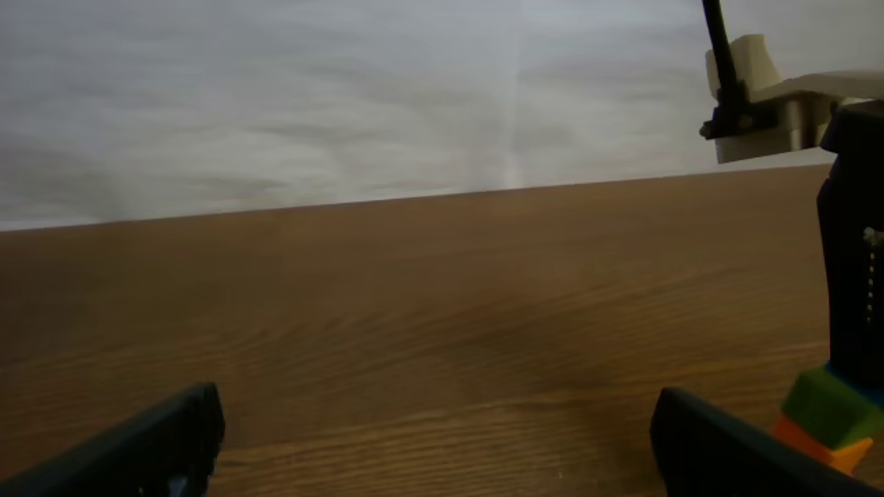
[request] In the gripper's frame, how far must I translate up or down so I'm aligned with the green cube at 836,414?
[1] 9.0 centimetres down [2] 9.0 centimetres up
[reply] 1
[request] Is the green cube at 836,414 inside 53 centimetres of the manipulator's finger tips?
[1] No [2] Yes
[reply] 2
